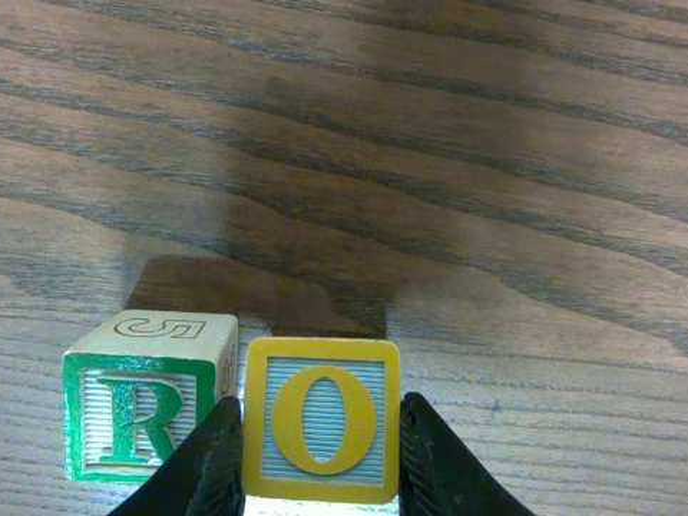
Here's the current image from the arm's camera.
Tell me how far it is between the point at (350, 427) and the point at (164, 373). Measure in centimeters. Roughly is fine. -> 4 centimetres
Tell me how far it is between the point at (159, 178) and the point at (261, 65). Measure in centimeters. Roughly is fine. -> 4 centimetres
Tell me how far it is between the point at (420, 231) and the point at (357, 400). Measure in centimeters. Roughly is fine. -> 5 centimetres
